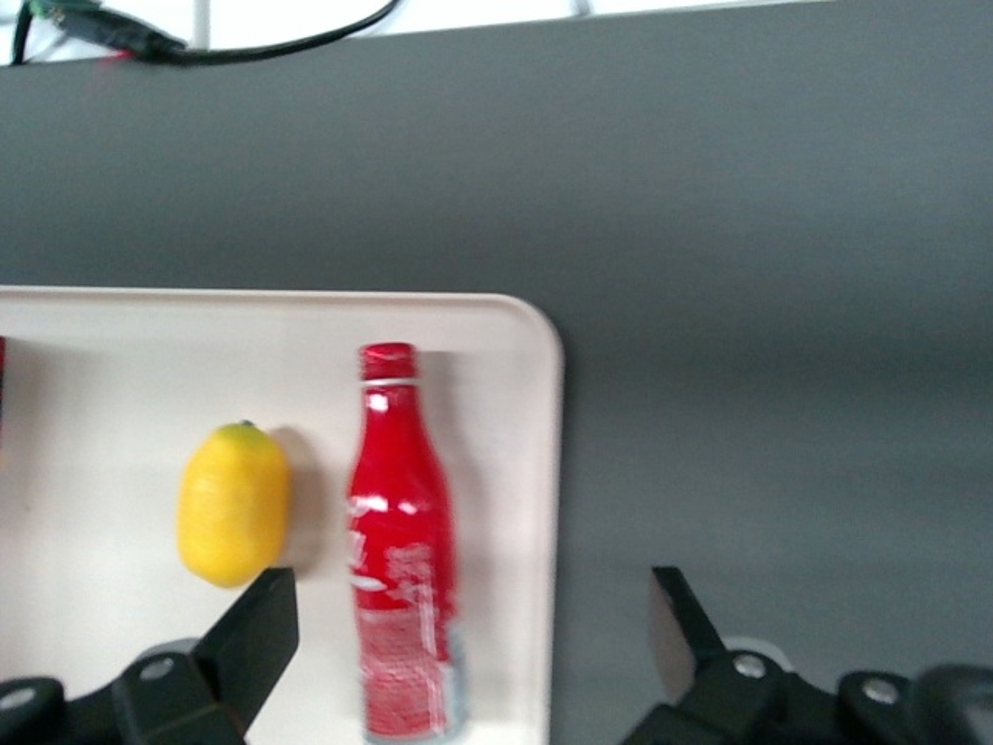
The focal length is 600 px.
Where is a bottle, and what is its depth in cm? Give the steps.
Pixel: (401, 539)
Endpoints: (349, 547), (453, 538)
Apparent size = √((453 - 349)² + (547 - 538)²) = 104 px
Actual size ≈ 4.9 cm
Depth = focal length × actual size / apparent size = 600 × 4.9 / 104 = 28.3 cm
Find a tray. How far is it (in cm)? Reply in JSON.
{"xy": [118, 376], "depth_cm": 35.0}
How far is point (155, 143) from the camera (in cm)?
36.0
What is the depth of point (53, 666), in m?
0.343
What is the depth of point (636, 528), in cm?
31.3
